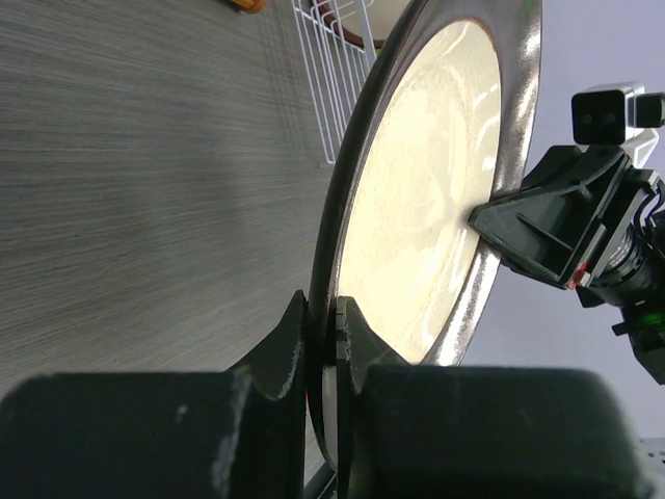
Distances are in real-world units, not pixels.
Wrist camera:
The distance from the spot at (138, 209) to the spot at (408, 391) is 29.8 cm.
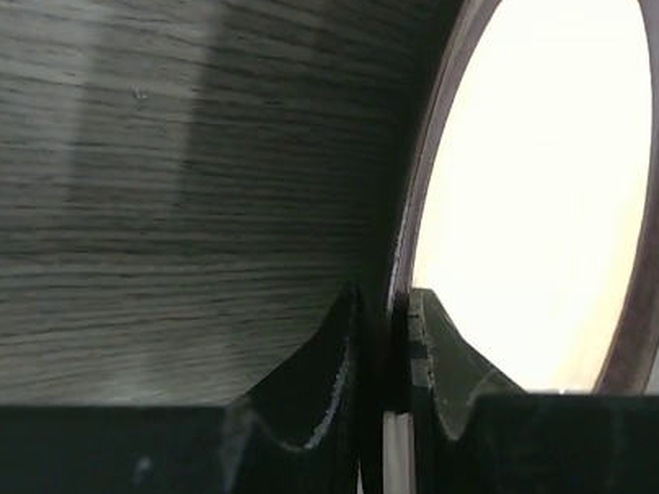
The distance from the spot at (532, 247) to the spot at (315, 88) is 9.0 cm.
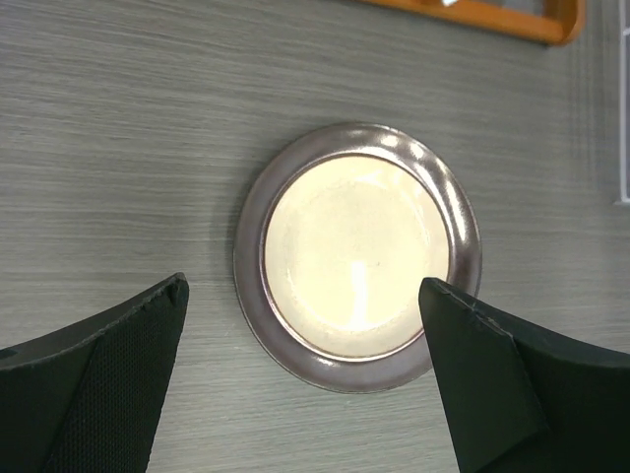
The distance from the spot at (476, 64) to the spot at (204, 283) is 34.6 cm.
